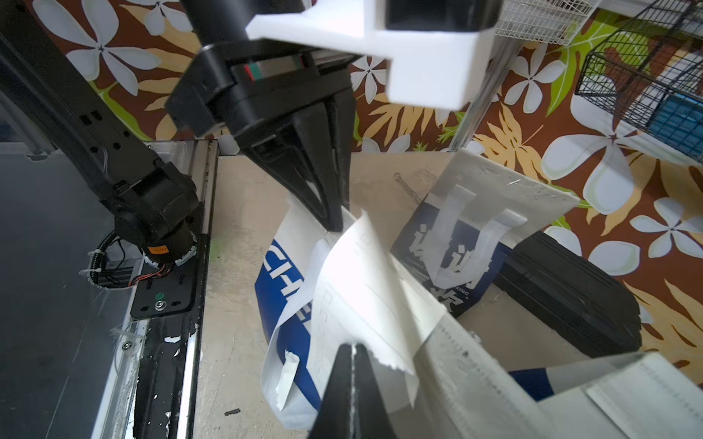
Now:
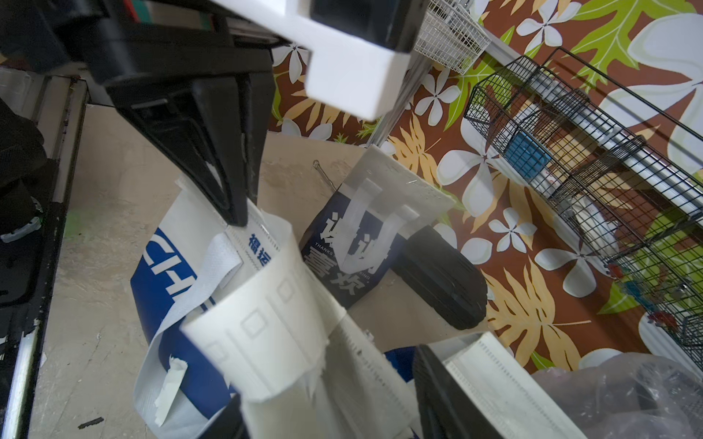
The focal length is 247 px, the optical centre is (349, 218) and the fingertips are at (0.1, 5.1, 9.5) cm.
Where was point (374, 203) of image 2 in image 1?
[466, 210]
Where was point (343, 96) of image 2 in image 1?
[426, 91]
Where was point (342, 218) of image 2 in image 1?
[432, 229]
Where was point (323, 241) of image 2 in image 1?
[412, 255]
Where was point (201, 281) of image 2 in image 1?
[307, 282]
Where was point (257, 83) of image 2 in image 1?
[341, 101]
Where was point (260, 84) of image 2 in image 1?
[343, 101]
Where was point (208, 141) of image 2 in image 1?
[307, 161]
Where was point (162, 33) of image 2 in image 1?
[269, 83]
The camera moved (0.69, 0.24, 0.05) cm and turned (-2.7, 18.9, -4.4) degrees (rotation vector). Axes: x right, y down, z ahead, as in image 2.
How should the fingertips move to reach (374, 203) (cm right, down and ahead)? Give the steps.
Match in image 1: (466, 210)
Lens distortion: small
Without the rotation = (466, 210) rotated by (2.7, -18.9, 4.4) degrees = (378, 205)
Disparity in x = 378 − 374 = 4 px, too small to triangulate
Estimated depth ≈ 32.7 cm
Right of the camera = (x − centre x) × depth ÷ focal length = (374 − 349) × 32.7 ÷ 247 = 3.3 cm
Down from the camera = (y − centre y) × depth ÷ focal length = (203 − 218) × 32.7 ÷ 247 = -2.0 cm
Offset = (right, down, depth) − fingertips = (3.3, -2.0, 32.7) − (0.1, 5.1, 9.5) = (3.2, -7.1, 23.2) cm
If I closed now, would that point be between the fingertips? no
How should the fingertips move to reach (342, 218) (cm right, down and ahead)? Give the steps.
Match in image 1: (432, 229)
Lens distortion: small
Without the rotation = (432, 229) rotated by (2.7, -18.9, 4.4) degrees = (347, 220)
Disparity in x = 347 − 342 = 5 px, too small to triangulate
Estimated depth ≈ 33.7 cm
Right of the camera = (x − centre x) × depth ÷ focal length = (342 − 349) × 33.7 ÷ 247 = -1.0 cm
Down from the camera = (y − centre y) × depth ÷ focal length = (218 − 218) × 33.7 ÷ 247 = 0.0 cm
Offset = (right, down, depth) − fingertips = (-1.0, 0.0, 33.7) − (0.1, 5.1, 9.5) = (-1.1, -5.1, 24.2) cm
If I closed now, would that point be between the fingertips? no
